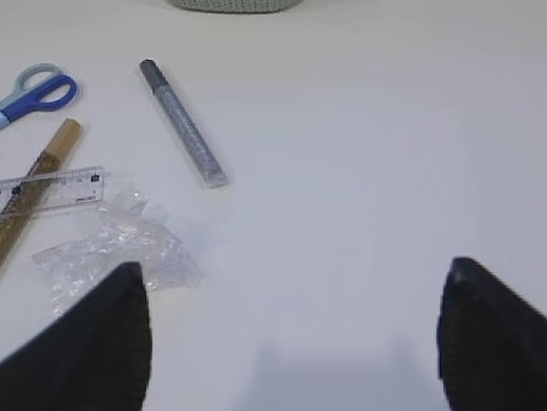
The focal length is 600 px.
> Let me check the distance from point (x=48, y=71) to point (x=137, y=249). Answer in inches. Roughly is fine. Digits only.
7
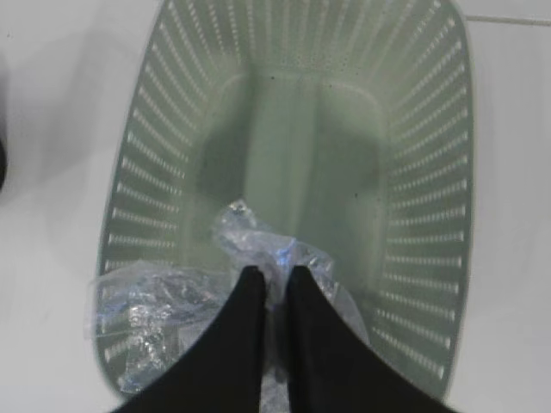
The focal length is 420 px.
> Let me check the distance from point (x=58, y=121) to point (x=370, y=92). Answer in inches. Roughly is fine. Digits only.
8
